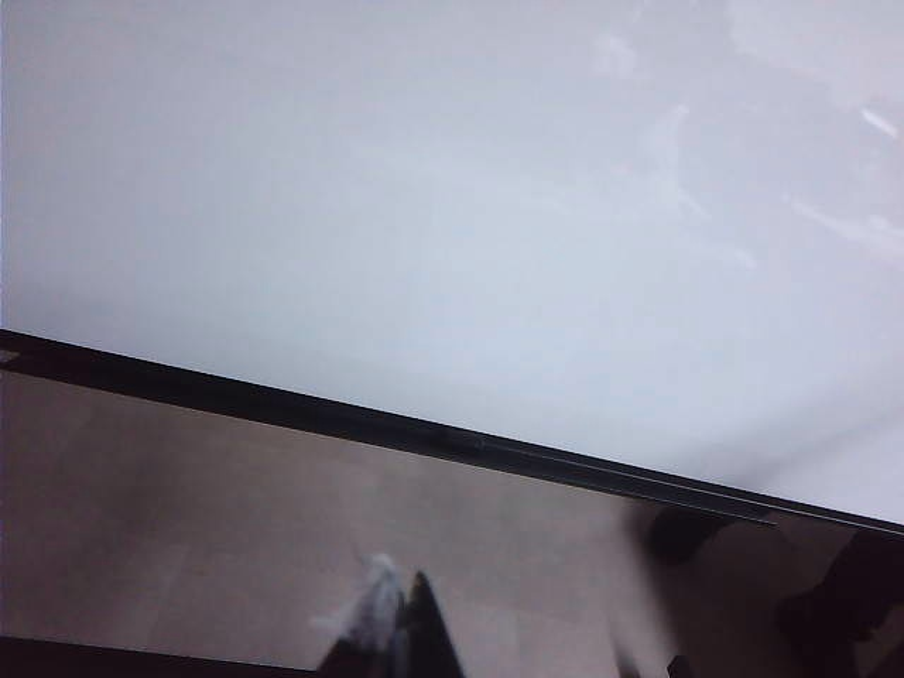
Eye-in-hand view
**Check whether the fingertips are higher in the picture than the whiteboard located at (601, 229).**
No.

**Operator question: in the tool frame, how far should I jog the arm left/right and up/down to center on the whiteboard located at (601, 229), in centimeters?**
It's 10.0cm to the right and 6.7cm down.

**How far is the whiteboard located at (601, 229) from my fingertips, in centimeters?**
The whiteboard located at (601, 229) is 37.9cm away.

